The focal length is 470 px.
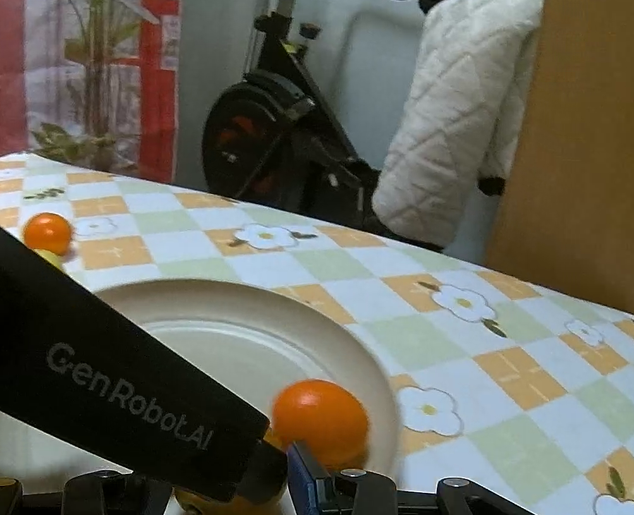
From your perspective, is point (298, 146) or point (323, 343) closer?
point (323, 343)

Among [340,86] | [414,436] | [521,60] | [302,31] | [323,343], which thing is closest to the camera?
[414,436]

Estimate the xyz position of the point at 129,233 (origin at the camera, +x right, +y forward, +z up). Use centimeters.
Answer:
(-15.9, 38.4, 2.4)

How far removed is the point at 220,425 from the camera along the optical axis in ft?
0.26

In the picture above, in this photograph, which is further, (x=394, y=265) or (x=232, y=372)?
(x=394, y=265)

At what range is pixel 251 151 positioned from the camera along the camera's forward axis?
4.311 feet

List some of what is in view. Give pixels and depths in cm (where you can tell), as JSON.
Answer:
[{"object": "held orange", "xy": [229, 507]}, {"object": "plate", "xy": [251, 335], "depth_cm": 26.4}, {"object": "exercise bike", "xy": [290, 139], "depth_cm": 121.5}]

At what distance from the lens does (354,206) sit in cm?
107.9

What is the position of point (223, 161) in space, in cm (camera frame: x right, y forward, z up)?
(-27.8, 141.8, 30.1)

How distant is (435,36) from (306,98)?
471 mm

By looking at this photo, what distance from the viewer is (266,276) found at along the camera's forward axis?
0.35 m

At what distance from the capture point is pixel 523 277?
0.57 meters

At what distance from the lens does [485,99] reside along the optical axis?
674 millimetres

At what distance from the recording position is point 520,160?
1.788ft

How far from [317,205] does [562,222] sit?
31.50 inches

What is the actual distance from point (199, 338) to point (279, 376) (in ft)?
0.17

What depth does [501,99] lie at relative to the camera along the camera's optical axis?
0.68m

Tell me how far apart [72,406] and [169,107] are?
1183mm
